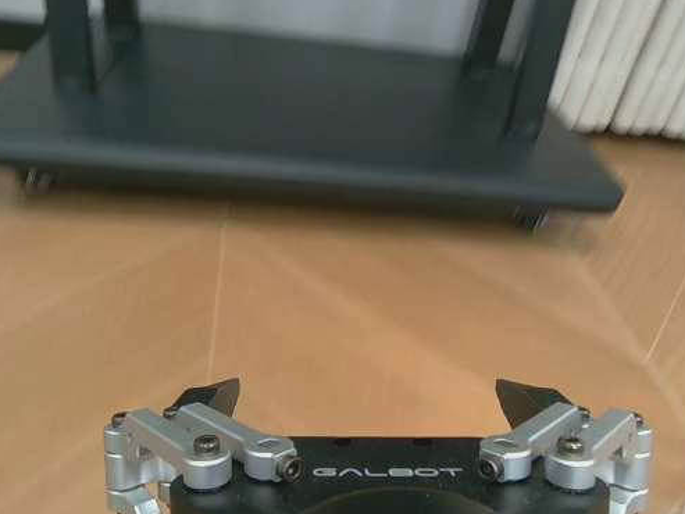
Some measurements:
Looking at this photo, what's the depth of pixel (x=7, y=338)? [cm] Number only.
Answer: 39.7
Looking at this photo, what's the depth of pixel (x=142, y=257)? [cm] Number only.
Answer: 49.1
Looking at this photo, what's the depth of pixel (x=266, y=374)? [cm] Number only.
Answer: 40.4
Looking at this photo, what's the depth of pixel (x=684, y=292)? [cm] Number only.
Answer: 56.8
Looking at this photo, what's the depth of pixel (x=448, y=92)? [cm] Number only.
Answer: 70.3
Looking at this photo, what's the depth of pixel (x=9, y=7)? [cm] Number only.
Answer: 78.6
